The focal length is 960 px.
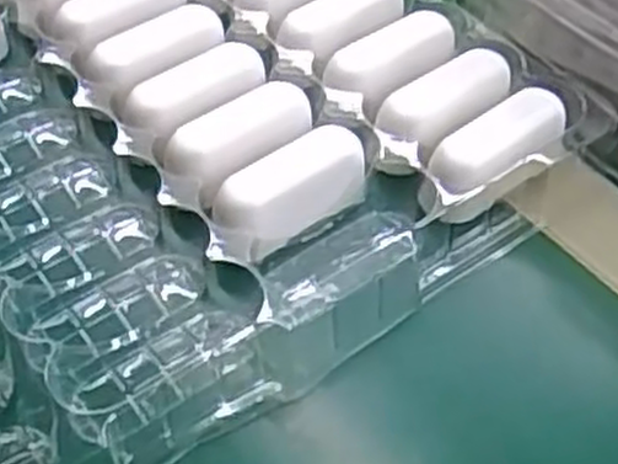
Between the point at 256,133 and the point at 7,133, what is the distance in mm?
107

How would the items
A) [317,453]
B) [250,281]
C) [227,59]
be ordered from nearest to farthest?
1. [250,281]
2. [227,59]
3. [317,453]

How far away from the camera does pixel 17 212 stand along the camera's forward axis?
35.6 cm

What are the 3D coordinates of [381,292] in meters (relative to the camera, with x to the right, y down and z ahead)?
(0.025, 0.021, 0.342)

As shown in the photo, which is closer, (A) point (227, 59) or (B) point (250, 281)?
(B) point (250, 281)

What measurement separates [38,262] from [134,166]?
57mm

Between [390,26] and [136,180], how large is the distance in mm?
120

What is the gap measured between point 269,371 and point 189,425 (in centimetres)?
3.2

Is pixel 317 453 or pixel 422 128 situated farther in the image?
pixel 317 453

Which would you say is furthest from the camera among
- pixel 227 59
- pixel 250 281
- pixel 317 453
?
pixel 317 453

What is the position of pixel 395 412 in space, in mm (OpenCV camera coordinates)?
(36, 76, 411)

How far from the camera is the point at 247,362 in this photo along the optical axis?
320 mm

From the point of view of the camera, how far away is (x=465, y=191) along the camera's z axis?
346 mm

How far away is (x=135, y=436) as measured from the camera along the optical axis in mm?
302

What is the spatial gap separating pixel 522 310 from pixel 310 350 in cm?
9.6

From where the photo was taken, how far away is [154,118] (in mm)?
357

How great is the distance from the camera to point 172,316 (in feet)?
1.091

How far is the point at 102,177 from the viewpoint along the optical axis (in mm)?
373

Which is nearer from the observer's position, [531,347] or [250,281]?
[250,281]

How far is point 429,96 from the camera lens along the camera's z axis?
368mm

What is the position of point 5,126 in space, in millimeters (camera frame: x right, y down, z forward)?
(-124, -43, 385)

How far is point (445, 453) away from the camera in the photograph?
416 mm

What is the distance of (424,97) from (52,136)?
150 mm
